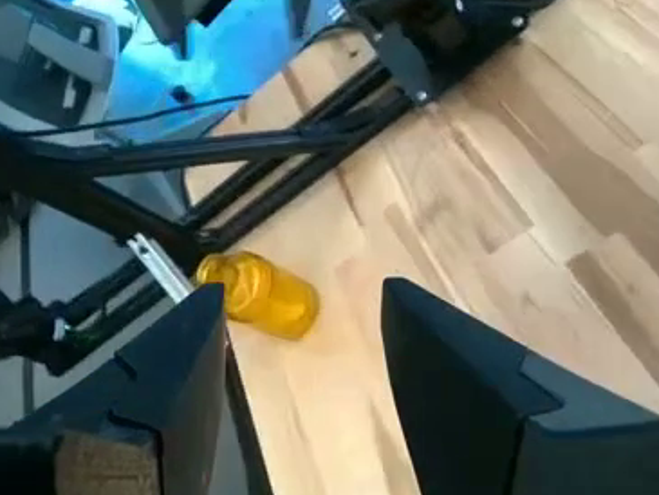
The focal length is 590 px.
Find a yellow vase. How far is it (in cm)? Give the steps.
Pixel: (268, 300)
Opposite edges: (242, 321), (270, 264)
Size in the image = sqrt((270 - 242)^2 + (321 - 264)^2) = 64 px
Real size ≈ 5.6 cm
Distance = focal length * real size / size in the image = 590 * 5.6 / 64 = 51.6 cm
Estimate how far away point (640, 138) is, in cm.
44.8
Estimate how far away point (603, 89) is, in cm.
48.1
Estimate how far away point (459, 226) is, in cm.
51.5
